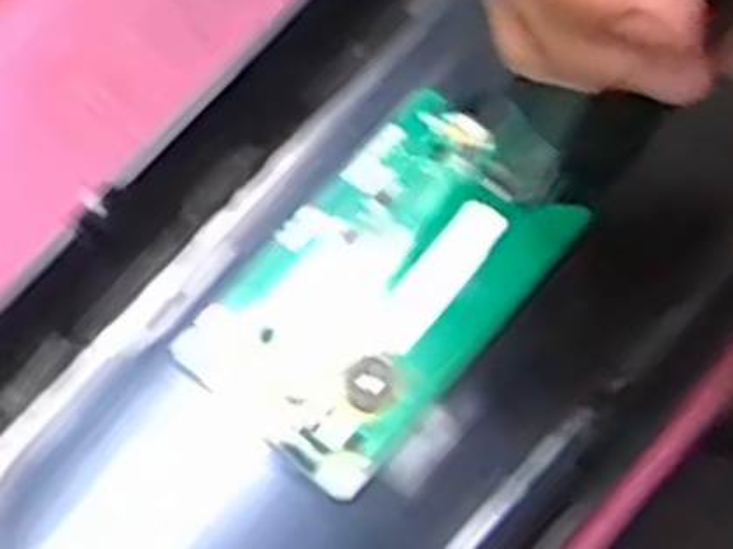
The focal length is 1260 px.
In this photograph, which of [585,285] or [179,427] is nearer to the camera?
[179,427]

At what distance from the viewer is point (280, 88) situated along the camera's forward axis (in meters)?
0.369

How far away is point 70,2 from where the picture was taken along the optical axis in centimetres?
37.5

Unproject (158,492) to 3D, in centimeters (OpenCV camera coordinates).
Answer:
(-5.5, 5.8, 33.2)

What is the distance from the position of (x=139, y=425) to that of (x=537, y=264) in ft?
0.387

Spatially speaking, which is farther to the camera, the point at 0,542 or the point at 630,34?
the point at 0,542

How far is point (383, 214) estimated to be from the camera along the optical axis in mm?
354

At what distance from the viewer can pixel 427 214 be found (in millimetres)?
355

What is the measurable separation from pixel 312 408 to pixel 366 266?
4.3cm

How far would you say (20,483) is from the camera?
321mm

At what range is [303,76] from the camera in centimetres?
36.9

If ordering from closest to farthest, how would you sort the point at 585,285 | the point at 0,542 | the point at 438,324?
1. the point at 0,542
2. the point at 438,324
3. the point at 585,285

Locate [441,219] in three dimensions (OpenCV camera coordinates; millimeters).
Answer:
(21, -15, 355)

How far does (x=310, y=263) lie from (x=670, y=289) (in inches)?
6.09

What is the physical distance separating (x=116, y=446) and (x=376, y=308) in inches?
3.15

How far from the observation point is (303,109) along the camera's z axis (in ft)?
1.216

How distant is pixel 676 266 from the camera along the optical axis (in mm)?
445

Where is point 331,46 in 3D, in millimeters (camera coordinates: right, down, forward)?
(-10, -67, 371)

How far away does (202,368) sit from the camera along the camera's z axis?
0.338 metres

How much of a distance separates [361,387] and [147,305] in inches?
2.52

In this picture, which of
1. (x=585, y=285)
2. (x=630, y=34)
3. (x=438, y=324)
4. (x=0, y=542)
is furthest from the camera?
(x=585, y=285)

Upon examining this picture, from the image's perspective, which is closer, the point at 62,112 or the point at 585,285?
the point at 62,112
